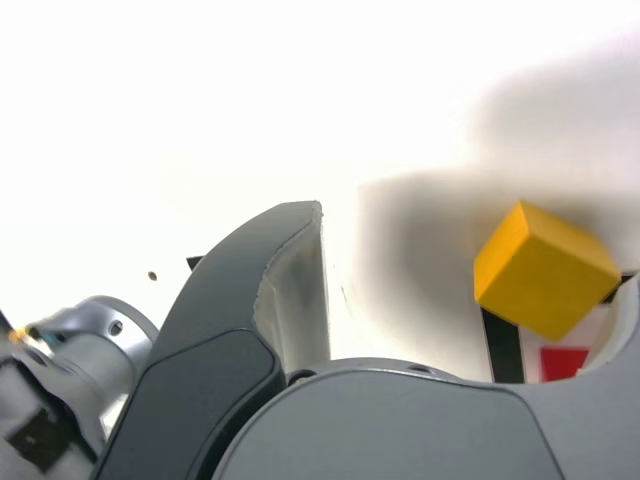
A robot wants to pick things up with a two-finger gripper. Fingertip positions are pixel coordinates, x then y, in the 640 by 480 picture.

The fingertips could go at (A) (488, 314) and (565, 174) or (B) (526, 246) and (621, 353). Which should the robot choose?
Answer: A

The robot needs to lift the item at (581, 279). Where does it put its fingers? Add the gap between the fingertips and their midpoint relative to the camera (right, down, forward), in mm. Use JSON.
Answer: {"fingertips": [[453, 216], [623, 297]], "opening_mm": 87, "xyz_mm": [106, 7, 187]}

